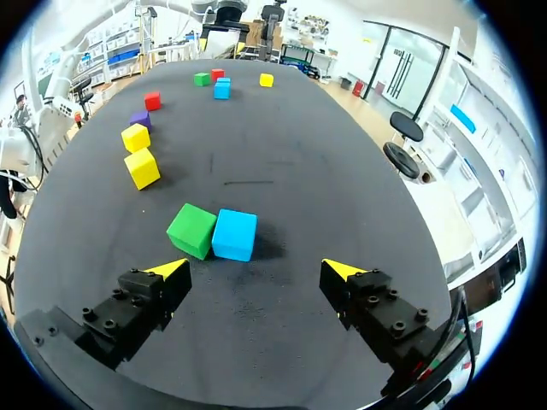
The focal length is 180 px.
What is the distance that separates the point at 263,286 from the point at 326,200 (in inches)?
4.94

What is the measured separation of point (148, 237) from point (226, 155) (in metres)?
0.138

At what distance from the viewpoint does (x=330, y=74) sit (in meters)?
3.562

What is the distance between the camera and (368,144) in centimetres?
32.7

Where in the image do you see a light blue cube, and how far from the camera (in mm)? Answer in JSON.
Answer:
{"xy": [235, 235], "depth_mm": 129}

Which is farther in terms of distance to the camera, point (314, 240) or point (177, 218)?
point (314, 240)

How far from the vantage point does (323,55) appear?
10.119 ft

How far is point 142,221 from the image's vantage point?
0.151 m

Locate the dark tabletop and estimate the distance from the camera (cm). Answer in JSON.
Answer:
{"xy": [291, 154], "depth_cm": 24.9}

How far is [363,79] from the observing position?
3.327 m

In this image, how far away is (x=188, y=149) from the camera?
0.224 metres

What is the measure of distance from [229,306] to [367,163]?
304 millimetres

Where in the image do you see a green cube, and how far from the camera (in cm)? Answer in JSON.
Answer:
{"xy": [192, 231], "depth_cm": 12.5}

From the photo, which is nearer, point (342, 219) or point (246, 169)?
point (342, 219)

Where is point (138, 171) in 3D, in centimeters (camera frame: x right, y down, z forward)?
(-12.7, -2.8, 15.4)

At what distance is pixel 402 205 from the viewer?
232 millimetres

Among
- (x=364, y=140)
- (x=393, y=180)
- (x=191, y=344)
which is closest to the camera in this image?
(x=191, y=344)

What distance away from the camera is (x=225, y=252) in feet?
0.436

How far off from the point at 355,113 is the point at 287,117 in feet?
10.039

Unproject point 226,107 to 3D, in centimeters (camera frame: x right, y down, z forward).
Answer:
(-6.7, -17.6, 31.2)
